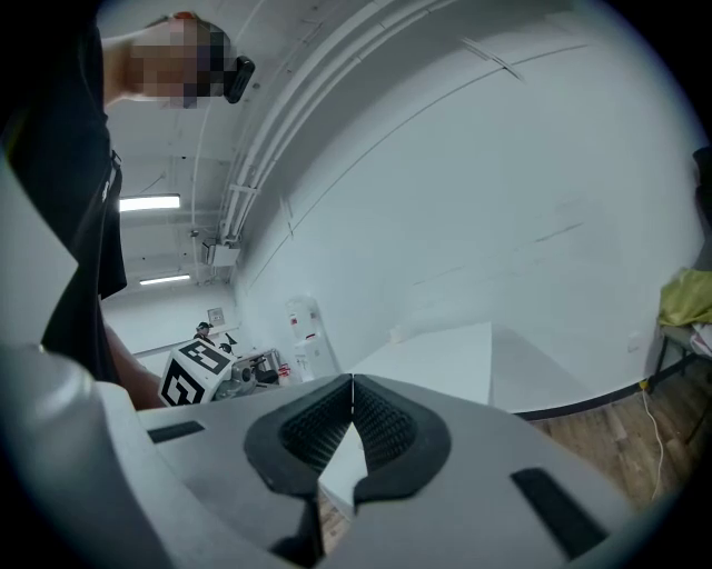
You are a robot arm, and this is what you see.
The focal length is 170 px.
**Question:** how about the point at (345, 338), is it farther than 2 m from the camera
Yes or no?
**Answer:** No.

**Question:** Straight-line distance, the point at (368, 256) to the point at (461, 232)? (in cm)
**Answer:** The distance is about 62.4 cm.

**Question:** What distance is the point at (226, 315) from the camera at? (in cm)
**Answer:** The depth is 378.1 cm.

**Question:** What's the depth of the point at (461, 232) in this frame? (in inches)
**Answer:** 31.3 in from the camera.

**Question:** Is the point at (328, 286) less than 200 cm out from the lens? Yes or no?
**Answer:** Yes.

